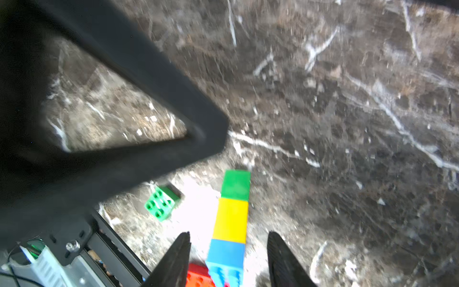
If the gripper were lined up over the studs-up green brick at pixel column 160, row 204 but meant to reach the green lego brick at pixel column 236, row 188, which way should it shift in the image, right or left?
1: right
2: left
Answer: 1
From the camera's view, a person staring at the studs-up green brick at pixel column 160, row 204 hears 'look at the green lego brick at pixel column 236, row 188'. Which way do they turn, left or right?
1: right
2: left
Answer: 1
